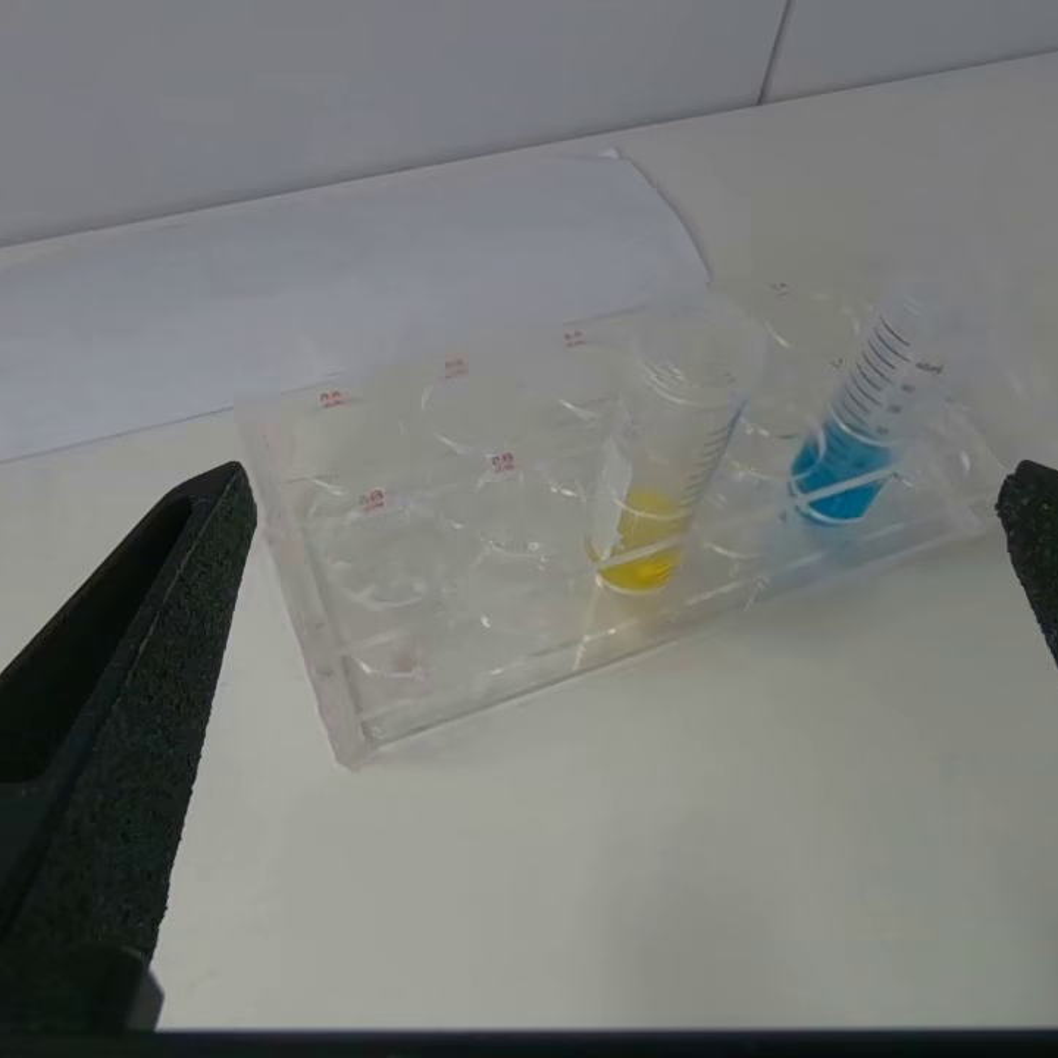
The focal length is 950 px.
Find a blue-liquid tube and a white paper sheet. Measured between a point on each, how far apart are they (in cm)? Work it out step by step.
Blue-liquid tube: pixel (892, 372), depth ≈ 25.4 cm
White paper sheet: pixel (109, 340), depth ≈ 35.9 cm
Gap across the image ≈ 26.2 cm
Depth gap = 35.9 − 25.4 = 10.5 cm
Distance = √(gap across the image² + depth gap²) = √(26.2² + 10.5²) = 28.2 cm
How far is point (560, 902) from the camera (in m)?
0.27
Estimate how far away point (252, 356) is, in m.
0.36
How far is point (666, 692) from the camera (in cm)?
30.7
